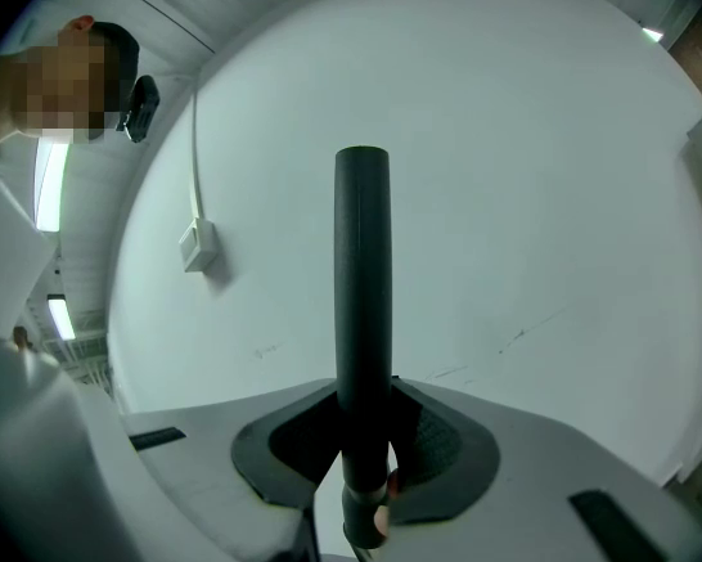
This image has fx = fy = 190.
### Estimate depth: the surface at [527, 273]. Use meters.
~0.182 meters.

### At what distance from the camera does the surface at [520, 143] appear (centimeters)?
~17.3 centimeters.

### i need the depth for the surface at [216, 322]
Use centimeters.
~37.9 centimeters.

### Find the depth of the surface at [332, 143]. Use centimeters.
~27.5 centimeters.

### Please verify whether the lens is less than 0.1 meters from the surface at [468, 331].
No.

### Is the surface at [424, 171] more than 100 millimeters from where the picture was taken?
Yes.

